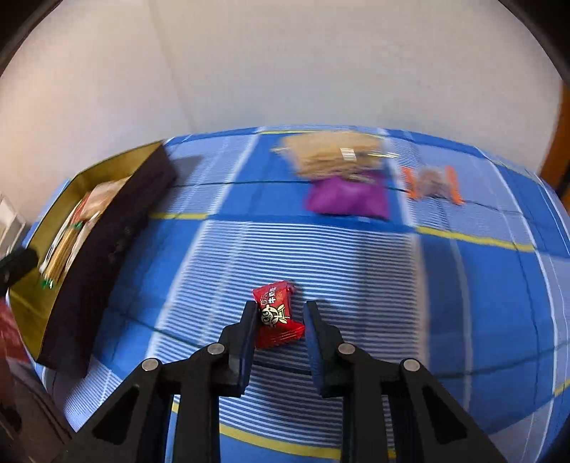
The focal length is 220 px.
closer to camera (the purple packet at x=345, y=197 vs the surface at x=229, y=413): the surface at x=229, y=413
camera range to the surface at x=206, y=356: 3 inches
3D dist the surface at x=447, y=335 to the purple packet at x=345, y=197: 5 inches
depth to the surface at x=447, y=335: 4 inches
